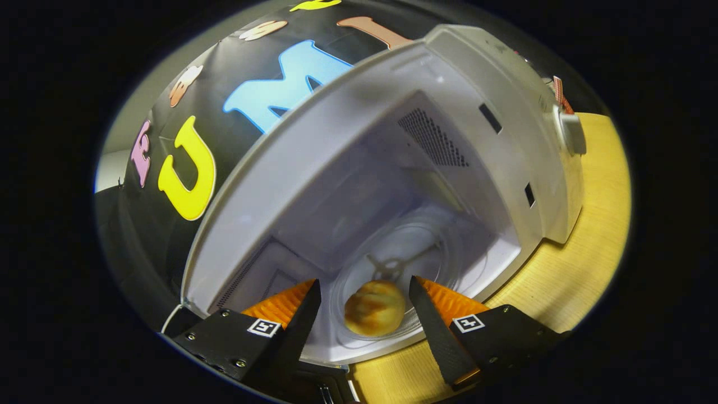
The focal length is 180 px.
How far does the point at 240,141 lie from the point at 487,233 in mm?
541

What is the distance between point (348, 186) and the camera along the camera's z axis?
309 mm

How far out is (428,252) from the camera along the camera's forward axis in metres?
0.229

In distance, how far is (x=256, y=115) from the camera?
0.346 metres

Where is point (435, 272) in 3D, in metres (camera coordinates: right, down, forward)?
(0.086, 0.088, 0.197)

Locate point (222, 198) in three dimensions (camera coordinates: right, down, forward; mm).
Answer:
(-78, -7, 79)

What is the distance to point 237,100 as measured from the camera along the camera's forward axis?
0.319 metres

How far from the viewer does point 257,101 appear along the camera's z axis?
13.09 inches

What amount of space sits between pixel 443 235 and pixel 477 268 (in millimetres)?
84

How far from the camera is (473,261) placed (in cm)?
16.7

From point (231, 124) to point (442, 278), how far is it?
587 millimetres

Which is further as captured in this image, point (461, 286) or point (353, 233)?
point (353, 233)

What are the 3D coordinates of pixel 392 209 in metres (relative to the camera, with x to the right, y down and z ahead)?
(0.052, -0.001, 0.333)

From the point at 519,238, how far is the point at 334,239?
0.295 m

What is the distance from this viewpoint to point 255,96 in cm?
32.6

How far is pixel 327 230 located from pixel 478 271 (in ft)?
0.846

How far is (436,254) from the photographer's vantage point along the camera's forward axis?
0.218m

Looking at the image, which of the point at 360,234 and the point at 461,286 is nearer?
the point at 461,286

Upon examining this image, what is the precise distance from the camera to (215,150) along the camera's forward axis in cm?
35.0

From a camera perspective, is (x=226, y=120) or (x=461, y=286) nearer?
(x=461, y=286)

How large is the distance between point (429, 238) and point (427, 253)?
2.9 cm
